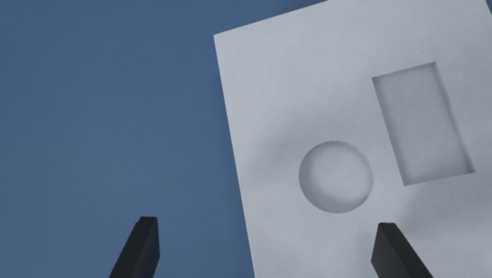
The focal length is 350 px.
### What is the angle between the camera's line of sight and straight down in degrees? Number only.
19

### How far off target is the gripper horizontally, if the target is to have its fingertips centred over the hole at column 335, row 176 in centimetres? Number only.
3

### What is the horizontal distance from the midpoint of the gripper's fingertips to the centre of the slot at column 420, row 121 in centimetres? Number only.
7

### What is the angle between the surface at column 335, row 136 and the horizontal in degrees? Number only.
0

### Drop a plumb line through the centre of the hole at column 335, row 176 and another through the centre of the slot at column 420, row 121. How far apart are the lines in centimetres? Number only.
4

